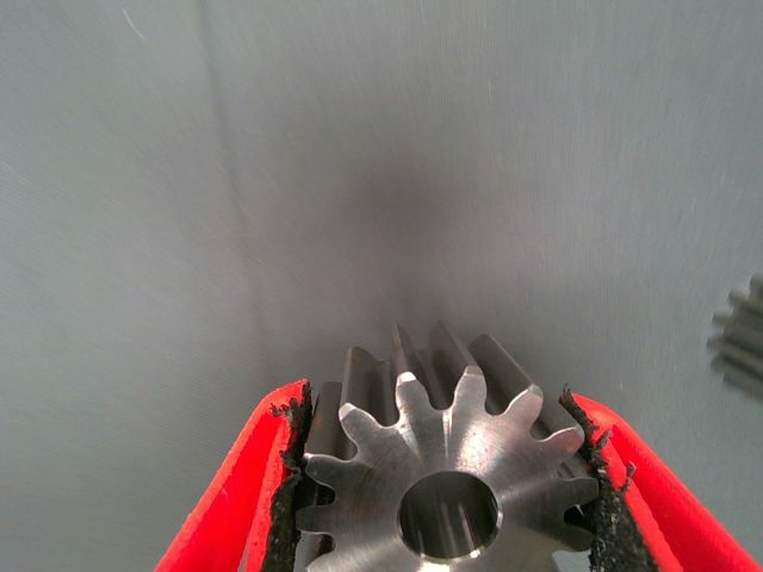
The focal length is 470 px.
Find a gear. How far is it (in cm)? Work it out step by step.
Location: (451, 487)
Edges: (306, 448), (577, 448)
Span in the image = 577 - 306 = 271 px
Actual span ≈ 4.3 cm
Distance = focal length * actual span / span in the image = 470 * 4.3 / 271 = 7.5 cm
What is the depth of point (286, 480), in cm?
6.9
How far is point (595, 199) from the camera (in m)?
0.146
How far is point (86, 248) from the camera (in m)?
0.140
